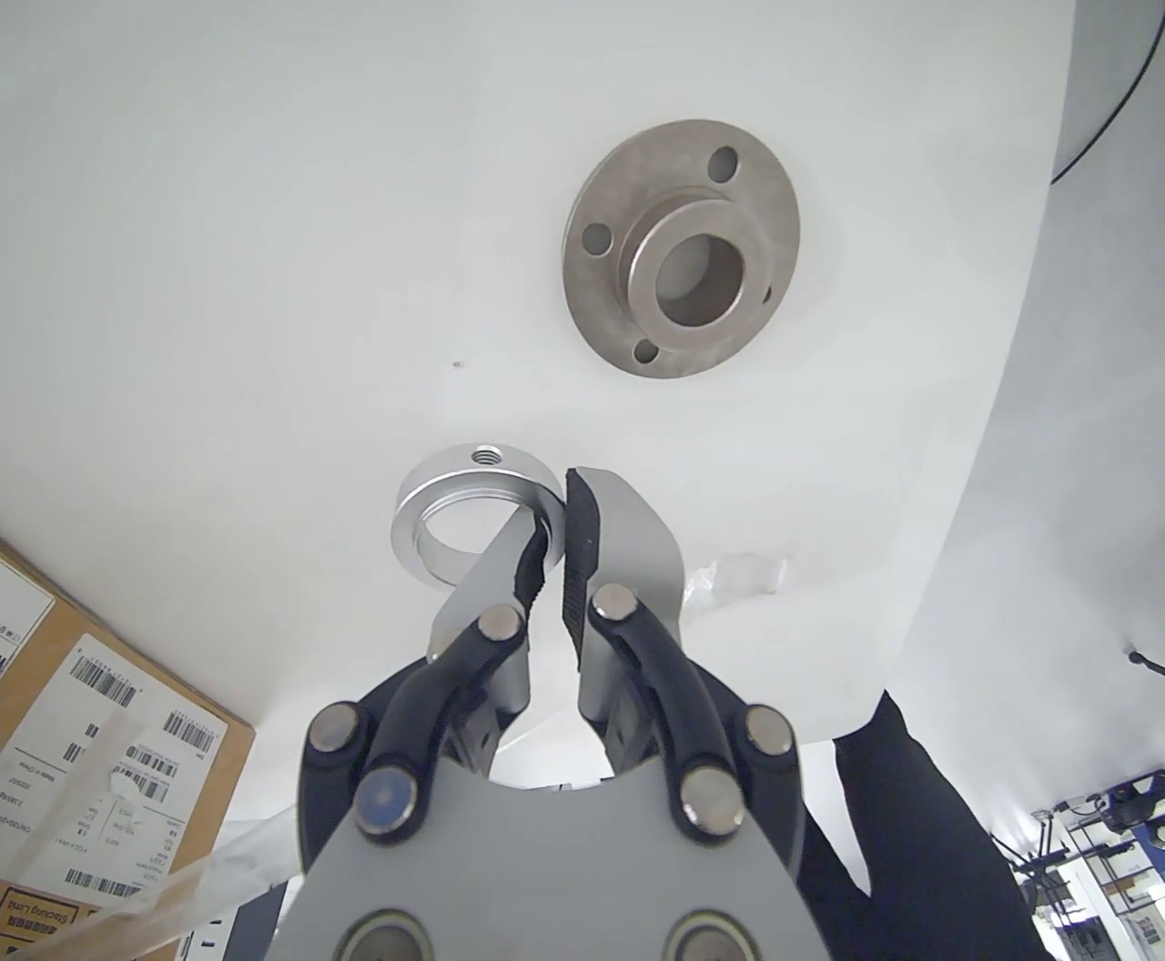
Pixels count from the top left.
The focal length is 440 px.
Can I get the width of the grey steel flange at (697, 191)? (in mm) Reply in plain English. Around 53 millimetres across.
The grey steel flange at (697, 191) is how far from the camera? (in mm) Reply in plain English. I'd estimate 85 millimetres.
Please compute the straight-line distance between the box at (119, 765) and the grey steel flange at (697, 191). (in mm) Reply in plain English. My estimate is 314 millimetres.
